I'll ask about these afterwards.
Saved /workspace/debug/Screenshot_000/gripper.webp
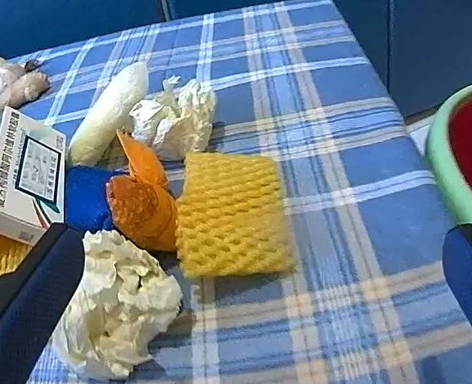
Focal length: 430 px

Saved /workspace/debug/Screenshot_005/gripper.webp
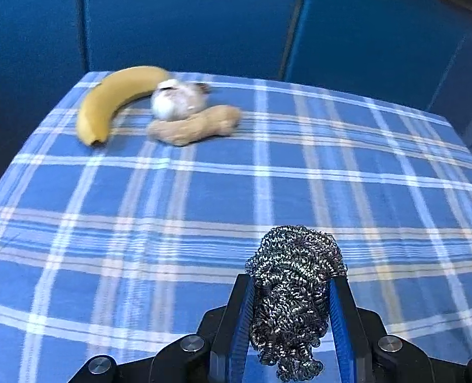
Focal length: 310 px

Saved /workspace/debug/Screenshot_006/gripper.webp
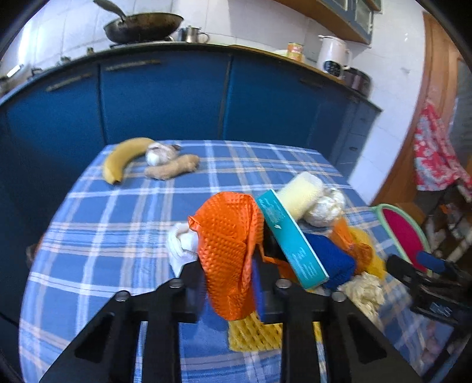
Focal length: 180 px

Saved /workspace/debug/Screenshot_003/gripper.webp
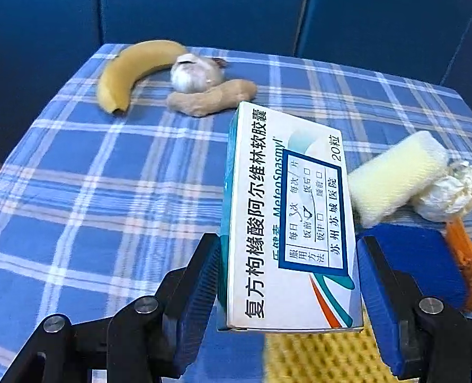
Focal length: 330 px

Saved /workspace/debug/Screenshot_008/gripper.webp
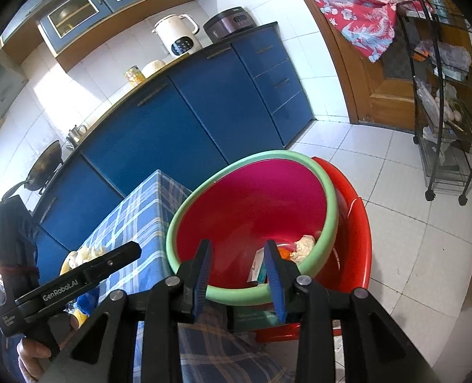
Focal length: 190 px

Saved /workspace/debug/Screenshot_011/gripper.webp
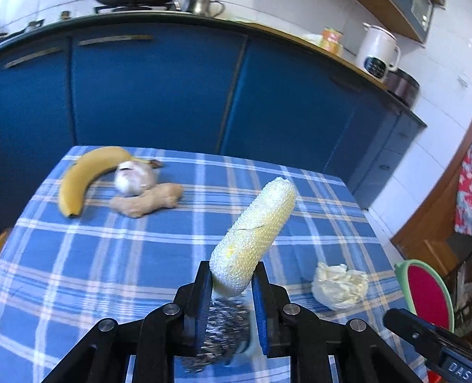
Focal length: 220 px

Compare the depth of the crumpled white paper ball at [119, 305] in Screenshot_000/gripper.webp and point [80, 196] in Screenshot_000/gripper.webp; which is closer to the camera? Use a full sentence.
I'd say the crumpled white paper ball at [119, 305] in Screenshot_000/gripper.webp.
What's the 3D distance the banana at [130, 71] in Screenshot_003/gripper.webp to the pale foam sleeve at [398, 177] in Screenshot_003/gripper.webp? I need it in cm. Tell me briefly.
Somewhere around 28.1 centimetres.
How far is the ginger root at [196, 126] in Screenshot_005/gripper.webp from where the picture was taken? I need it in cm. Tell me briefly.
About 28.2 centimetres.
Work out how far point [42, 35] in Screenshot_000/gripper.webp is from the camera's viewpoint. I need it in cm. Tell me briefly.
Point [42, 35] in Screenshot_000/gripper.webp sits about 63.6 centimetres away.
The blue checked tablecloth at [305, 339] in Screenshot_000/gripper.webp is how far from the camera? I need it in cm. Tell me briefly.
Depth: 19.3 centimetres.
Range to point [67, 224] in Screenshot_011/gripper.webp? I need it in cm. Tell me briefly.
The depth is 19.7 centimetres.
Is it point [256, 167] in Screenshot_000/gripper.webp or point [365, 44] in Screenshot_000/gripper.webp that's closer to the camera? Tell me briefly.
Going with point [256, 167] in Screenshot_000/gripper.webp.
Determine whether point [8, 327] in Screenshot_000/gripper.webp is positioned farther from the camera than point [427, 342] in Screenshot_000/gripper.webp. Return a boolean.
false
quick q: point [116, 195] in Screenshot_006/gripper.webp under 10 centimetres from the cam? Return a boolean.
false
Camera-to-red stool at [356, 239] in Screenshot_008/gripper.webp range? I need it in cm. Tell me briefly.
19.4 centimetres from the camera.
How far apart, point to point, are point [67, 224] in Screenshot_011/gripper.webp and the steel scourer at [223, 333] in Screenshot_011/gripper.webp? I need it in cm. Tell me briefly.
The distance is about 21.4 centimetres.
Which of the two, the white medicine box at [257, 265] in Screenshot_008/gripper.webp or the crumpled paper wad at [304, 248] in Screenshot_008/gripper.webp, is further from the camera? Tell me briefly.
It's the white medicine box.
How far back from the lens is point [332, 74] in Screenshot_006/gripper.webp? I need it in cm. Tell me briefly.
70.9 centimetres from the camera.
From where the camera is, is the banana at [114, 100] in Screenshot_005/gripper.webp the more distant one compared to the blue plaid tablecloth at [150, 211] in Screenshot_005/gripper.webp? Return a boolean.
true
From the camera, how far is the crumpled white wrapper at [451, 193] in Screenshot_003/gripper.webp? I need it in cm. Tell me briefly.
Approximately 20.8 centimetres.
